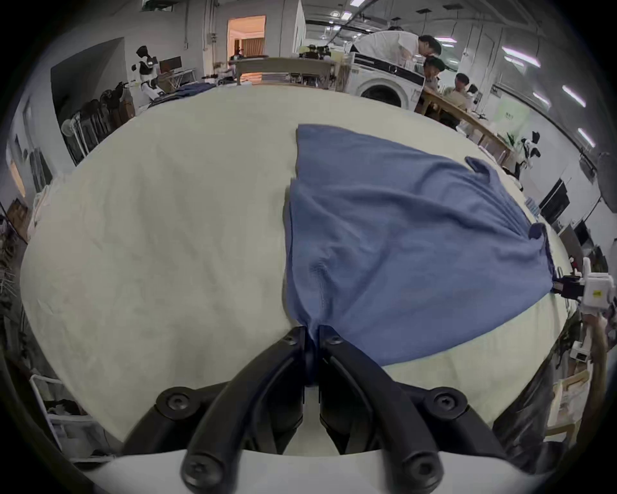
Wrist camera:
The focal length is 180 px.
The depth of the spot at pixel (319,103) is 15.9 inches.
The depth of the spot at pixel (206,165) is 7.2 inches.
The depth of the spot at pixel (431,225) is 7.8 inches.
